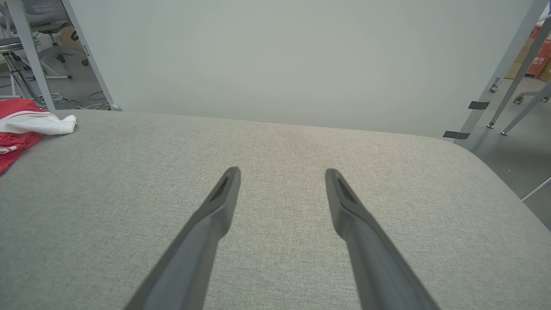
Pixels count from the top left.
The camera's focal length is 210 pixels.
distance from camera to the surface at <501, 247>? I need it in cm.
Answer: 23.5
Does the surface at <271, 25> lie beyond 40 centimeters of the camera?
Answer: yes
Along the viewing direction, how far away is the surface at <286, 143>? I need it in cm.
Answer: 39.3
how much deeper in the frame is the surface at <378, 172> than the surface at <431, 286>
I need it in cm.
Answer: 13.1
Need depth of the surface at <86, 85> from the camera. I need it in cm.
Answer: 172.9
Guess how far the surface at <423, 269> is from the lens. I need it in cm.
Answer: 21.4
